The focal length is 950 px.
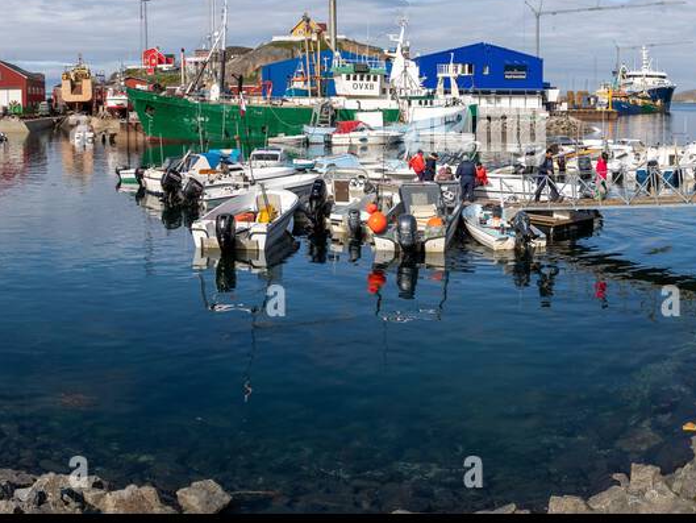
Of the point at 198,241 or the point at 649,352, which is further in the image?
the point at 198,241

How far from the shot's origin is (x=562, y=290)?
25970mm

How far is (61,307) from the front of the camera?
83.3ft

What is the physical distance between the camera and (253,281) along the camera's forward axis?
28307 millimetres

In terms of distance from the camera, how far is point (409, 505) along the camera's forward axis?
511 inches

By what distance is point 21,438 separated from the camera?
1604cm

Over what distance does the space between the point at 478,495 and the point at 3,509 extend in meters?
5.87

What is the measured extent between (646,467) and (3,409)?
36.2 feet

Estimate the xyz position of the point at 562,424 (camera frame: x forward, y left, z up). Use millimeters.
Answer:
(15598, -3556, -2694)

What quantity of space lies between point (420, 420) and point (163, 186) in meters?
35.5

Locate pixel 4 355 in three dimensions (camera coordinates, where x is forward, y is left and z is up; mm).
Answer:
(21093, 7018, -1890)

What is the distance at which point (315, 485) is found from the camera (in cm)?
1380

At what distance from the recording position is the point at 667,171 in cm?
4045

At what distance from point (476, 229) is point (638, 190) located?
6.33 meters

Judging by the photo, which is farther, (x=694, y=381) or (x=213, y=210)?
(x=213, y=210)

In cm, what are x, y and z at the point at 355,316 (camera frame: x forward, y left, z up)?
(2348, -25, -133)

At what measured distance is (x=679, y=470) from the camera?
12.3m

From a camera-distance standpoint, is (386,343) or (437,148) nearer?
(386,343)

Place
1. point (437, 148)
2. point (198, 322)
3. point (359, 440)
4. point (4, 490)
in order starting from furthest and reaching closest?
1. point (437, 148)
2. point (198, 322)
3. point (359, 440)
4. point (4, 490)

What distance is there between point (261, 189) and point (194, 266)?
20.7ft

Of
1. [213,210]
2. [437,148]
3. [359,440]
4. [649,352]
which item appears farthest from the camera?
[437,148]

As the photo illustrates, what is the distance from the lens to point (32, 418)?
16956 mm

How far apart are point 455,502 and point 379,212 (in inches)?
743
